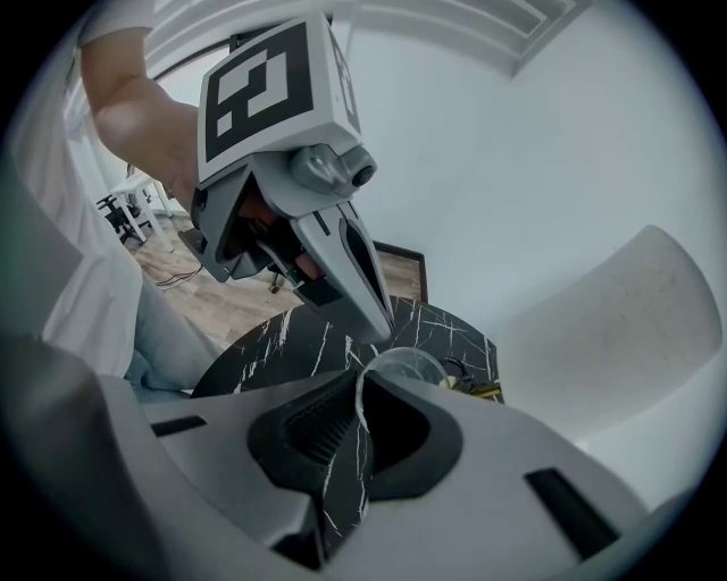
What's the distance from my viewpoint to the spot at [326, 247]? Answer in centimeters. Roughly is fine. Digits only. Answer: 10
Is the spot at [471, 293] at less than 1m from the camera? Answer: Yes.
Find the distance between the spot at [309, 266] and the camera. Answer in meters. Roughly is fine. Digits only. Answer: 0.10
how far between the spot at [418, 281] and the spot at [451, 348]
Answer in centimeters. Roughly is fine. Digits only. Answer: 115
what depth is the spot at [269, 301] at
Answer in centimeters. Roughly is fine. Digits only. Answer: 110
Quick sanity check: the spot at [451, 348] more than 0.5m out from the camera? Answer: No.
